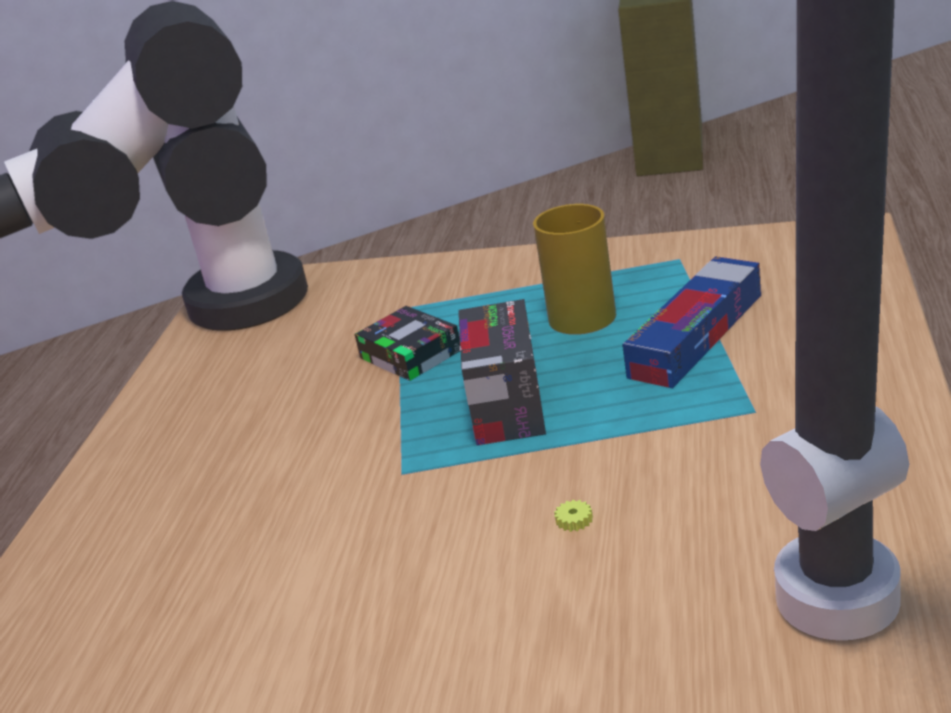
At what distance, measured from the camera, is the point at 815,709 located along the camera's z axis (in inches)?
31.09

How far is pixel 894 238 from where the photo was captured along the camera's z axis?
1.326 meters

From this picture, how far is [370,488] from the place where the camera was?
108.5cm

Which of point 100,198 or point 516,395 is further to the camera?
point 100,198

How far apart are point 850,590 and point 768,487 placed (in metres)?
0.088

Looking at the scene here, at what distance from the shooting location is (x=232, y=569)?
40.06 inches

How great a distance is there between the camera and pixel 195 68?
1264 mm

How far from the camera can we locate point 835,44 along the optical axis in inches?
25.00

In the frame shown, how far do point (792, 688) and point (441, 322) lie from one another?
57.4 cm

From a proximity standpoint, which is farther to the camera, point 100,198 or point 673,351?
point 100,198

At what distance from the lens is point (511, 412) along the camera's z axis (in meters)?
1.098

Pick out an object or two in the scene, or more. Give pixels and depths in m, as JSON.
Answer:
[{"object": "mug", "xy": [575, 268], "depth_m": 1.221}, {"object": "box", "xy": [500, 372], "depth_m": 1.077}]

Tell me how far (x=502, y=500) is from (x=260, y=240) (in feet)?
1.686

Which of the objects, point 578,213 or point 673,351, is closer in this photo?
point 673,351

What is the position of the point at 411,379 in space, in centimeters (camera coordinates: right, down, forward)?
(-6.3, 2.3, 123.4)

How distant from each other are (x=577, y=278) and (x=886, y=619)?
501 millimetres

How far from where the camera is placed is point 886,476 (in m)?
0.790

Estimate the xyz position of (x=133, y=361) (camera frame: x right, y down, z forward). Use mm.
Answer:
(-902, 13, 3263)
